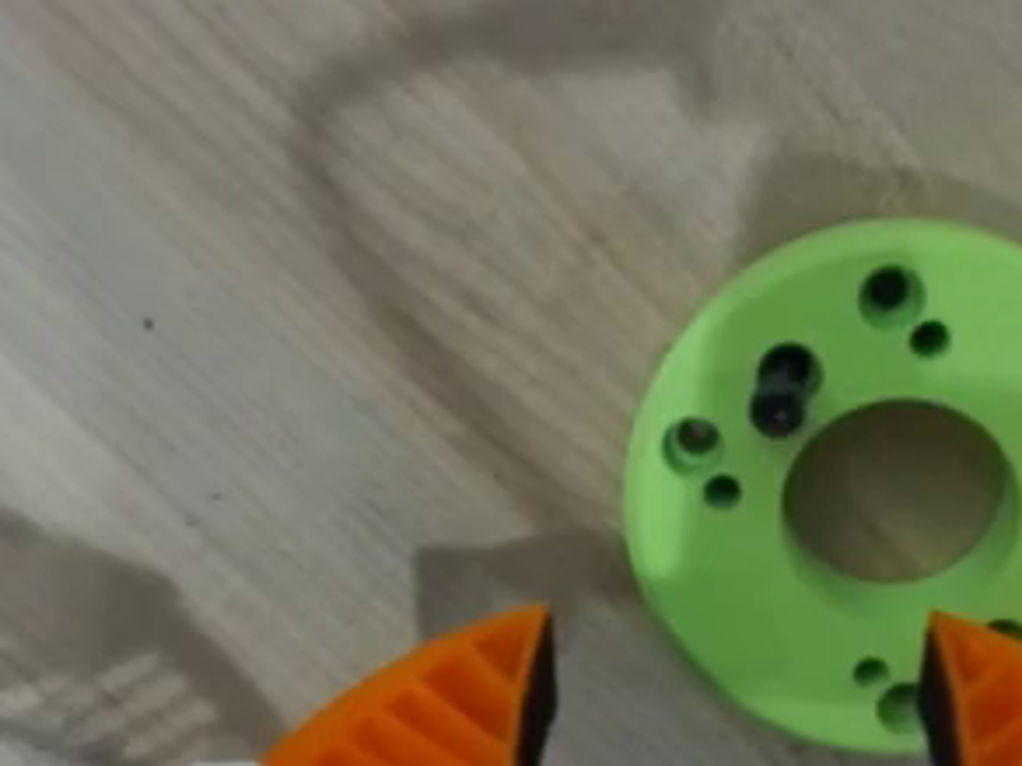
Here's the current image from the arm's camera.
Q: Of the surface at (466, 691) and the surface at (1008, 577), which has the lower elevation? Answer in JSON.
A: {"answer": "surface at (1008, 577)"}
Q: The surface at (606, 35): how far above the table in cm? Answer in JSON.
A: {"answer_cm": 0.0}
